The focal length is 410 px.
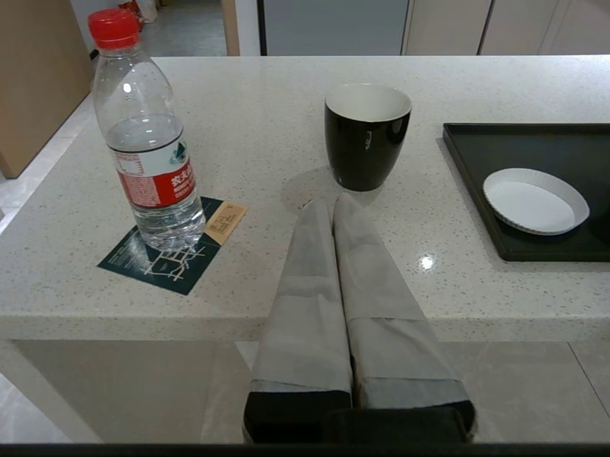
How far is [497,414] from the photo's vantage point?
1.115 meters

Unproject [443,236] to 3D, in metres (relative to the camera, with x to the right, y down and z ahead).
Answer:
(0.140, 0.008, 0.425)

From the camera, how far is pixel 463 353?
4.087 feet

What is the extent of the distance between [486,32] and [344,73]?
1.418 meters

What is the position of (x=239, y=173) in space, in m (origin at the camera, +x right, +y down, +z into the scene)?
(-0.080, -0.066, 0.499)

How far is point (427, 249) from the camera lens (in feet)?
1.345

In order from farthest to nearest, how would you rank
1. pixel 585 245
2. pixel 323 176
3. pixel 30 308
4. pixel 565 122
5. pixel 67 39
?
1. pixel 67 39
2. pixel 565 122
3. pixel 323 176
4. pixel 585 245
5. pixel 30 308

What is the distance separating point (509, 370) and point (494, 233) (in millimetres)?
969

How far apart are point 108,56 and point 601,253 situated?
0.452m

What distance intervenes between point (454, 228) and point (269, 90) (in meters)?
0.389

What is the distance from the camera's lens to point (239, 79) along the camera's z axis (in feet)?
2.316

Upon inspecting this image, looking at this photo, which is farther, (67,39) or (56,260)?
(67,39)

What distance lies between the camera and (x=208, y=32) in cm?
322.1

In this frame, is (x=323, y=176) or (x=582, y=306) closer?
(x=582, y=306)

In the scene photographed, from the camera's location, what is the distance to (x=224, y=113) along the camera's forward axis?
0.611 meters

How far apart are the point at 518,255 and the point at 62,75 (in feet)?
7.895

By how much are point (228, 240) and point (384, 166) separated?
18.4 cm

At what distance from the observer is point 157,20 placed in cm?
340.6

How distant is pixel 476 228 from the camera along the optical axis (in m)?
0.436

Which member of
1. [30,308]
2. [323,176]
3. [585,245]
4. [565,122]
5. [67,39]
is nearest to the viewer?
[30,308]

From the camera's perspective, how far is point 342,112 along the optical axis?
469 millimetres

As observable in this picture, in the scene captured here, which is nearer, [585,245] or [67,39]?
[585,245]

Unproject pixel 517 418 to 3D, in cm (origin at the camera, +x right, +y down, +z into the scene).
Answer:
(56.5, 50.7, 110.7)
